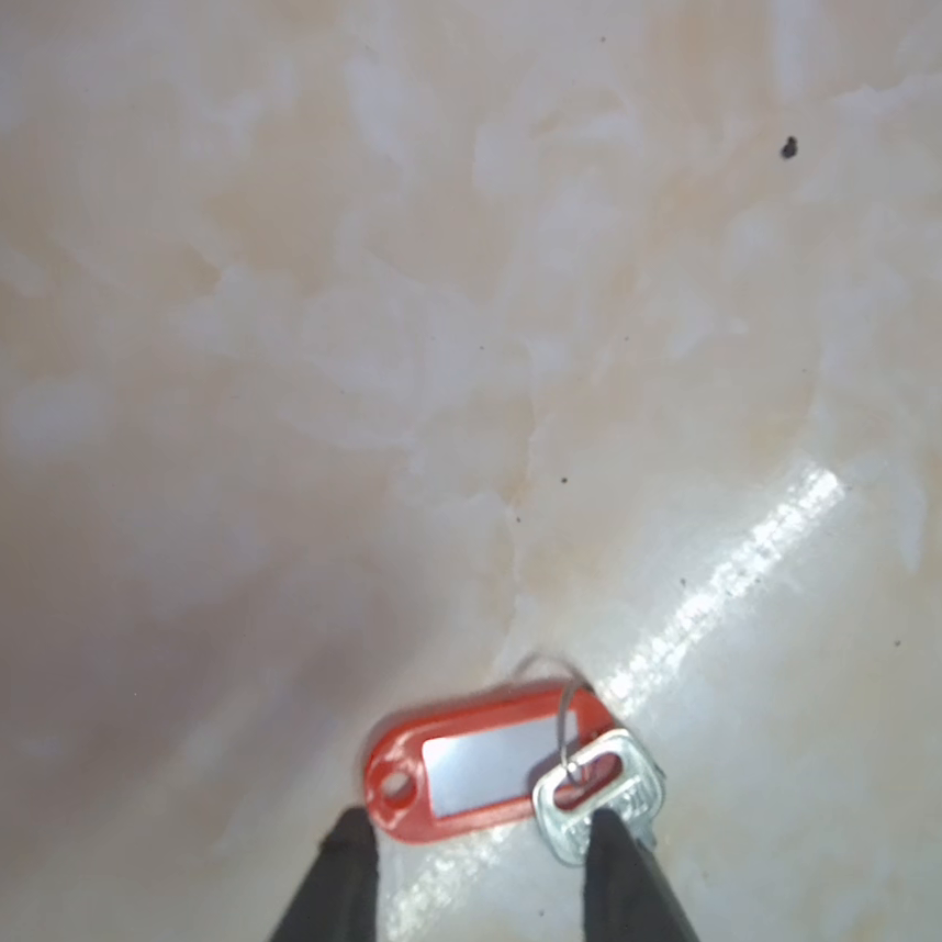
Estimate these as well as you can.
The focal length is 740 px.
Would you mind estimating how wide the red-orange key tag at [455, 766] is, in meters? approximately 0.024 m
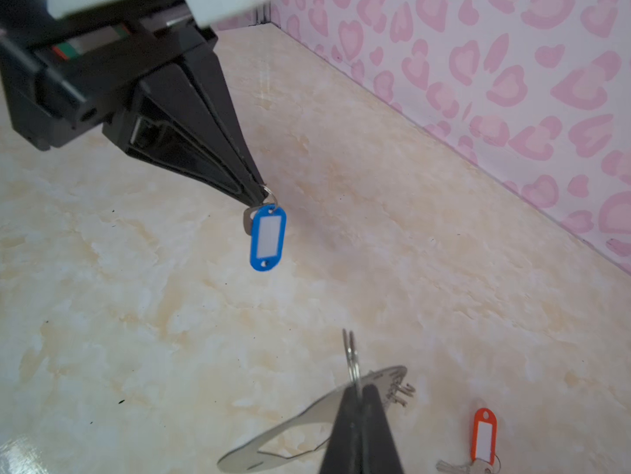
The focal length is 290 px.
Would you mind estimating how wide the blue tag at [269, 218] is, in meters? approximately 0.021 m
